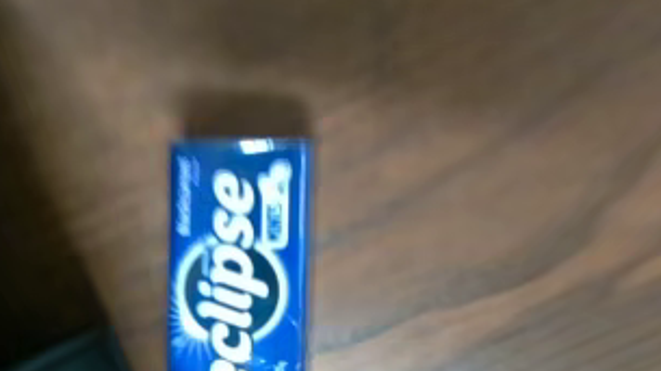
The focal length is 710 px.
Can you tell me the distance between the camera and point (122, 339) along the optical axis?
212 mm

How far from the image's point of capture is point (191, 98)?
0.21 metres

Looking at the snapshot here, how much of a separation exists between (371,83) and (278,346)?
0.267 feet

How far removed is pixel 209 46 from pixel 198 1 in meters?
0.01

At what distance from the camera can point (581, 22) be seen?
212 millimetres

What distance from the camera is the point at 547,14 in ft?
0.70

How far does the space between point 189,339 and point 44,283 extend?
5.7 centimetres

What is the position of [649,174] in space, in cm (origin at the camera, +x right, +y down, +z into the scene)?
(9.0, -0.3, 21.2)

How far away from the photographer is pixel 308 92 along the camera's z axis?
0.21 m

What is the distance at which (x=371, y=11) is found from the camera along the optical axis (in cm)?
21.3

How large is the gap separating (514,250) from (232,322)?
0.09 m

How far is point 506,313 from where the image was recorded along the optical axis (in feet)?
0.69

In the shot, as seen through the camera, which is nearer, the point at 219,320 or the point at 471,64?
the point at 219,320

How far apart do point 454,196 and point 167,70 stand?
9.4 cm

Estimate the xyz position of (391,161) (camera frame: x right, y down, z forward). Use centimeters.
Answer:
(1.7, -0.7, 21.2)

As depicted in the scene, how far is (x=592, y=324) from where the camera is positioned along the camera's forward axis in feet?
0.69

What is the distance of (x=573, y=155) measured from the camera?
212 mm

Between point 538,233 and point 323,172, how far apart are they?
2.54 inches

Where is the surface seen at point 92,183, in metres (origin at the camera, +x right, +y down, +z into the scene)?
(-0.074, -0.001, 0.213)

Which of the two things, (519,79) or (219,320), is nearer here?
(219,320)
